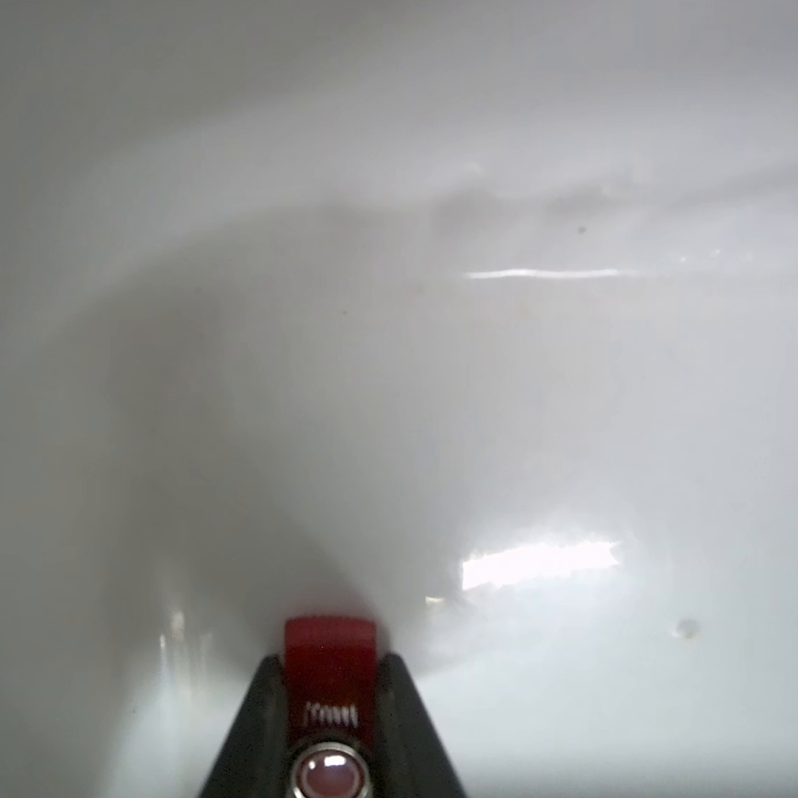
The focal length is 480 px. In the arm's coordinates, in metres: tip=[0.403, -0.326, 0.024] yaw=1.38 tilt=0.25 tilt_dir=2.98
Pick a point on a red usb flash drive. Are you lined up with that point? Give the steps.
Red usb flash drive: at (330, 644)
Where the gripper would land: (345, 676)
Gap right in the picture ≈ -0.003 m
Gap up in the picture ≈ 0.007 m
Picture right, in the arm's axes = (cos(yaw), sin(yaw)) = (cos(1.38), sin(1.38)) = (0.190, 0.982)
Picture up, in the arm's axes = (-sin(yaw), cos(yaw)) = (-0.982, 0.190)
Move = gap right · picture right + gap up · picture up = -0.003 · (0.190, 0.982) + 0.007 · (-0.982, 0.190) = (-0.007, -0.002) m
New position = tip + move = (0.403, -0.326) + (-0.007, -0.002) = (0.396, -0.328) m
Distance to move = √((-0.007)² + (-0.002)²) = 0.007 m
Lined up (within 0.02 m)? 0.007 < 0.02, so yes
